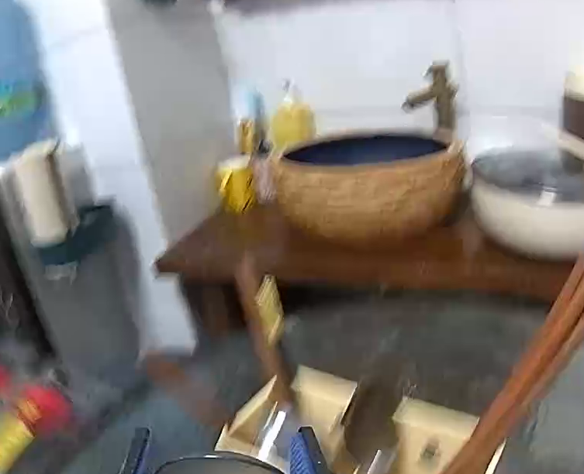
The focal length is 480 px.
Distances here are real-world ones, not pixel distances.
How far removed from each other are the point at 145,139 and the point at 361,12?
1.941 feet

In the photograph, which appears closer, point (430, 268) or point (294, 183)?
point (430, 268)

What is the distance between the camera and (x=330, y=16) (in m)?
1.080

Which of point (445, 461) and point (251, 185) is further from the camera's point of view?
point (251, 185)

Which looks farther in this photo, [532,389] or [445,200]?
[445,200]

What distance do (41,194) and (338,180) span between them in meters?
0.514

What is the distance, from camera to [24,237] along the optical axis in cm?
80.8

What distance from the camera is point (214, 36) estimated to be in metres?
1.177

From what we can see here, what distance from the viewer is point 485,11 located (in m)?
0.949

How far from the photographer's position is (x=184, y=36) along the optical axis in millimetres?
1052

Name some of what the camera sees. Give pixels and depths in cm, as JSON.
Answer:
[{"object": "cream utensil holder", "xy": [409, 437], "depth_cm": 25.3}]

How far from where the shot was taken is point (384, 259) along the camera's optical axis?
79.3 centimetres

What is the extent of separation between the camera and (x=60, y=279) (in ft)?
2.816

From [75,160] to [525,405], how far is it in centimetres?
98.3

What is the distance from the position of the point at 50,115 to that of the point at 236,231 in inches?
19.43

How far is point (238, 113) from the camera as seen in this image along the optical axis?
49.26 inches

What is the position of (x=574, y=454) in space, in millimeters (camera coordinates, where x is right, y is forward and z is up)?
(280, 364, -189)

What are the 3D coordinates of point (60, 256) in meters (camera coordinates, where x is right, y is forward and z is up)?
(-0.424, 0.810, -0.027)
